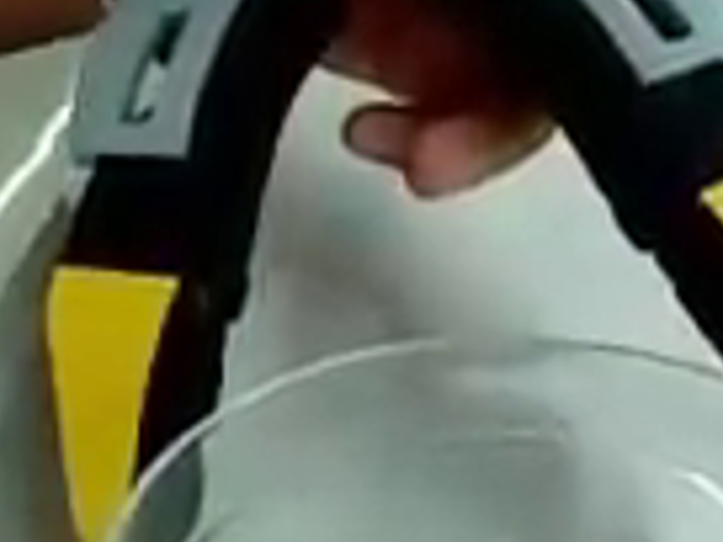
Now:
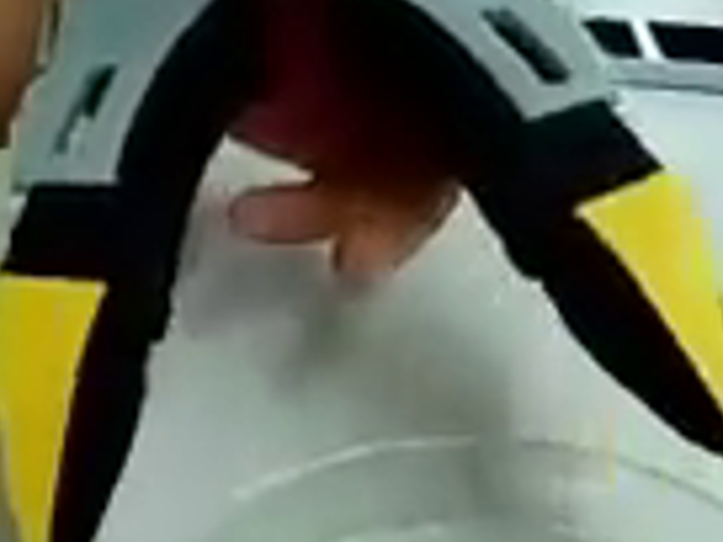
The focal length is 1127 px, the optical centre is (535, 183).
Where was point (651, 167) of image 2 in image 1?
moved
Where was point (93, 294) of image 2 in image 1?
moved
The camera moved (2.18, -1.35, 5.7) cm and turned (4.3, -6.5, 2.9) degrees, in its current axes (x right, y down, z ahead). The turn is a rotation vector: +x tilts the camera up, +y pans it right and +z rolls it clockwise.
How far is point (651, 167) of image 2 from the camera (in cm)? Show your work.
In image 1: it moved, so can't triangulate
Estimated depth: about 19.2 cm
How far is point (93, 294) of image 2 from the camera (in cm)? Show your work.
In image 1: it moved, so can't triangulate
Estimated depth: about 16.3 cm
